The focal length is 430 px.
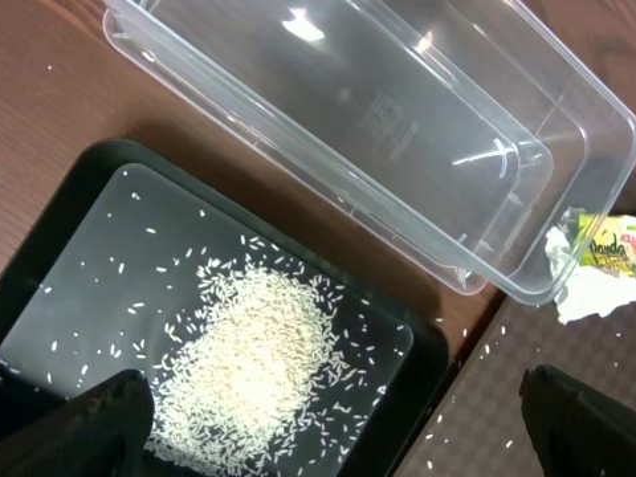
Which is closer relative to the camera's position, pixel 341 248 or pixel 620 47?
pixel 341 248

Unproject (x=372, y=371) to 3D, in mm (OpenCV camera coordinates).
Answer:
(42, 102, 328)

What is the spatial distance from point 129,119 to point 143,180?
41 millimetres

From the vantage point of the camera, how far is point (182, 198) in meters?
0.291

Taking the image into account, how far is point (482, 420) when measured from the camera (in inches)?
13.77

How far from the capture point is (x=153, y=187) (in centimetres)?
28.7

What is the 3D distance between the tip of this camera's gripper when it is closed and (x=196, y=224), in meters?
0.220

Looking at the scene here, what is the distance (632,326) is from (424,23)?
0.322 meters

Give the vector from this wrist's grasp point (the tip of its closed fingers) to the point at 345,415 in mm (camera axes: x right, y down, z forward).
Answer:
(18, 100, 230)

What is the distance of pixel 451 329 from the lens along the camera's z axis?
1.119 ft

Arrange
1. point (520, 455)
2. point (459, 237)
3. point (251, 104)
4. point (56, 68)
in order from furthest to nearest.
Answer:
point (520, 455) → point (459, 237) → point (56, 68) → point (251, 104)

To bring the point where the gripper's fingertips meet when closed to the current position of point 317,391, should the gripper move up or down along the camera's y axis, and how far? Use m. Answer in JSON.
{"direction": "down", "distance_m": 0.080}

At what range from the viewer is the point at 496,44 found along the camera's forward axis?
0.846 ft

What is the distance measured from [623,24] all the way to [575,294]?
0.796 ft

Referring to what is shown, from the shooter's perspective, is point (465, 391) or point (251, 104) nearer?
point (251, 104)

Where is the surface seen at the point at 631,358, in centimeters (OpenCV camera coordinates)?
(28.5, 10.9, 37.8)

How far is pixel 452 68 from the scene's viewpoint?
31.8cm

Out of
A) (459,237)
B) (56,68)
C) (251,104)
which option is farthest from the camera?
(459,237)

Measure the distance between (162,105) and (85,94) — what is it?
0.154ft

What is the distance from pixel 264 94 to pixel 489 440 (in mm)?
327

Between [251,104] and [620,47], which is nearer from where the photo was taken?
[251,104]

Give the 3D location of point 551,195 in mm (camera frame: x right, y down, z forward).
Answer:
(175, -32, 315)

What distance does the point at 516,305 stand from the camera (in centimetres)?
35.0

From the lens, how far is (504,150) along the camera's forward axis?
13.29 inches

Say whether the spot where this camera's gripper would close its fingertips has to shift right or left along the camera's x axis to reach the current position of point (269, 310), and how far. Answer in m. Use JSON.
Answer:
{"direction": "left", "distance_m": 0.036}

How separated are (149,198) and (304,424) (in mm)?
196

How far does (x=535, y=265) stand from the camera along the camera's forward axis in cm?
25.9
